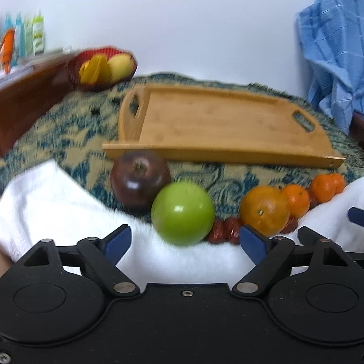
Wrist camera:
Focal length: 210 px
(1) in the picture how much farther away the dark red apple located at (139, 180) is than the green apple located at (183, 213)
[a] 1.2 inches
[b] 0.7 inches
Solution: [a] 1.2 inches
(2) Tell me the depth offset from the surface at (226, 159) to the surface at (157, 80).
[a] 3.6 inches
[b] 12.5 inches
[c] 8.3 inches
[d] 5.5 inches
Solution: [b] 12.5 inches
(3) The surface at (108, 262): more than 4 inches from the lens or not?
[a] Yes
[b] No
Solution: [b] No
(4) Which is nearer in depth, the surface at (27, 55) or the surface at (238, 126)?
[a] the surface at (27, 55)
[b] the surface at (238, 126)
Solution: [b] the surface at (238, 126)
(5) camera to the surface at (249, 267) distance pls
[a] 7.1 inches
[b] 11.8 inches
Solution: [a] 7.1 inches
